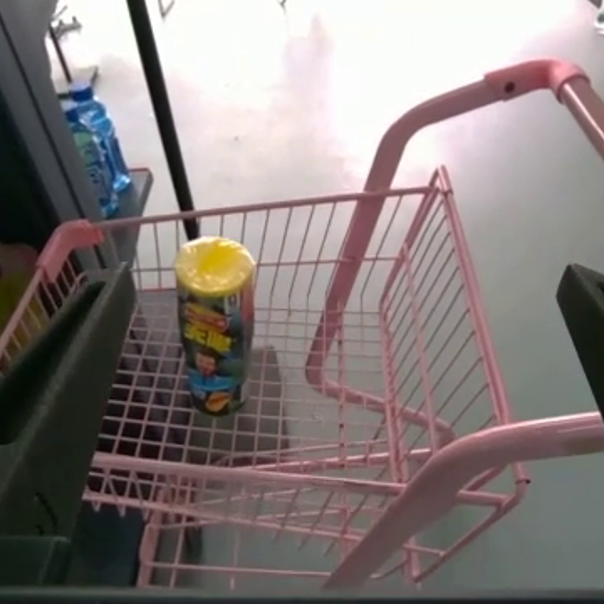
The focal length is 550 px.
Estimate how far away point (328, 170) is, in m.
2.007
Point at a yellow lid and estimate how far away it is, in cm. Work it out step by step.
Pixel: (215, 265)
Edges: (175, 266), (254, 266)
Span in the image = 254 - 175 = 79 px
Actual span ≈ 6.8 cm
Distance from the camera = focal length × actual span / span in the image = 550 × 6.8 / 79 = 47.3 cm
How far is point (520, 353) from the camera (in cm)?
143.2
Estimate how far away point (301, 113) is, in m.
2.275
